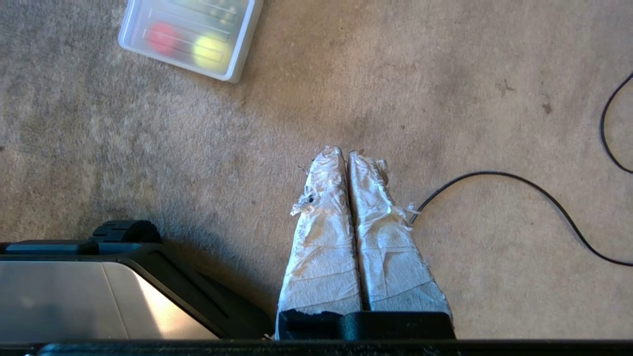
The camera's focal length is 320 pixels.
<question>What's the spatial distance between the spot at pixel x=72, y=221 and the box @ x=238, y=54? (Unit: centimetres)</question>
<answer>From the spot at pixel x=72, y=221 to the box @ x=238, y=54 it is 43.4 cm.</answer>
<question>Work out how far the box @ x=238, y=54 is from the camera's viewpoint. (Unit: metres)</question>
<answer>From the viewpoint of this photo, the box @ x=238, y=54 is 0.487 m away.</answer>
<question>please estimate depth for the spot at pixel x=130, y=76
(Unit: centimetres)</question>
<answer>The spot at pixel x=130, y=76 sits 56.2 cm from the camera.</answer>
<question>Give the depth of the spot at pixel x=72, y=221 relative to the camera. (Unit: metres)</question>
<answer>The camera sees the spot at pixel x=72, y=221 at a depth of 0.581 m.</answer>
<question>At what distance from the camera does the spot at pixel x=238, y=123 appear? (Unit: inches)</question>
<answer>The spot at pixel x=238, y=123 sits 22.2 in from the camera.</answer>
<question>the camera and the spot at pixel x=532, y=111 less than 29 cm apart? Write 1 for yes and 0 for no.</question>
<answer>0</answer>
